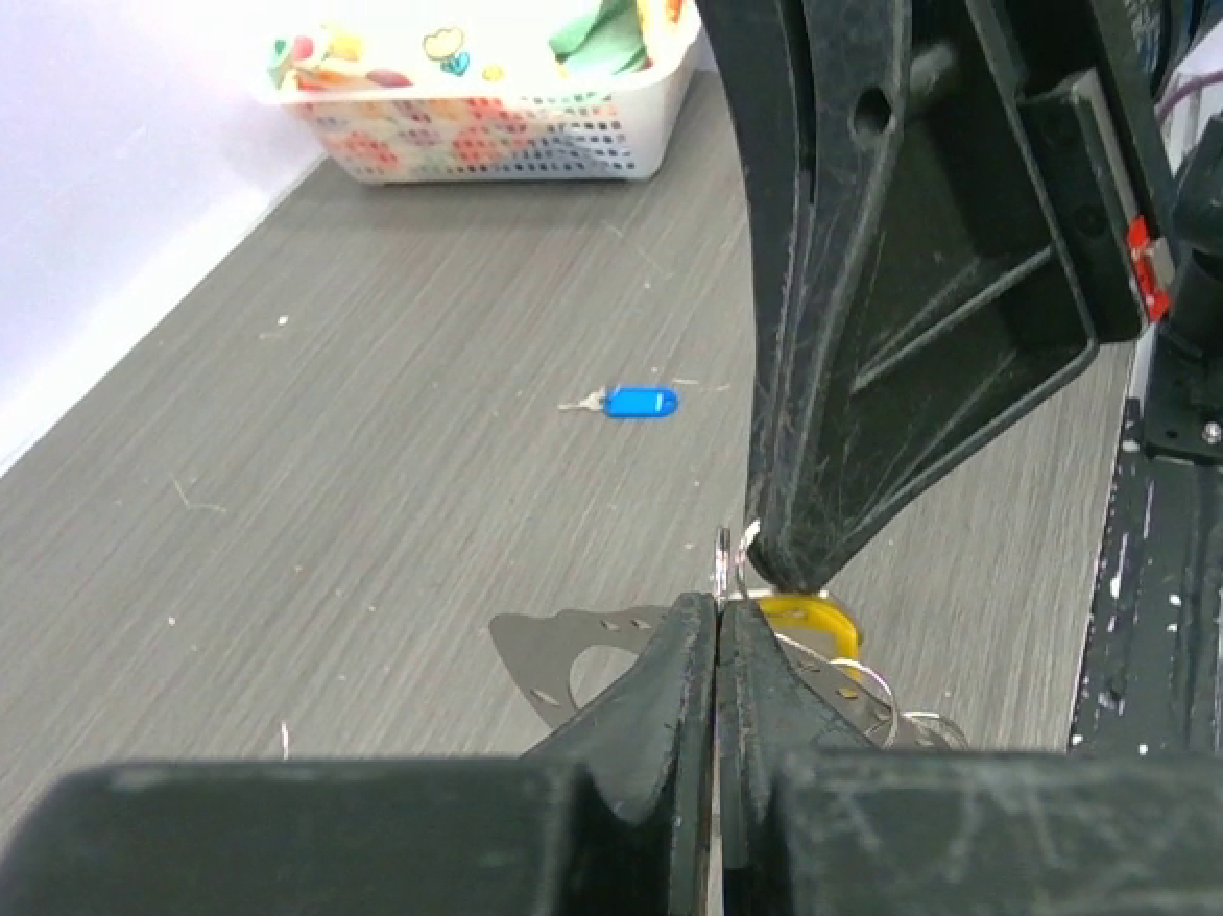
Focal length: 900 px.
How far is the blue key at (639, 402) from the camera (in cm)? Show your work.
Real size ≈ 4.8 cm
Edges: (604, 402), (677, 402)
Size in the image = 677 − 604 = 73 px
Distance = focal length × real size / size in the image = 900 × 4.8 / 73 = 59.2 cm
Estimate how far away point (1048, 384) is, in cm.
17.5
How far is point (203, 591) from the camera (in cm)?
53.7
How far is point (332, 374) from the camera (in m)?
0.641
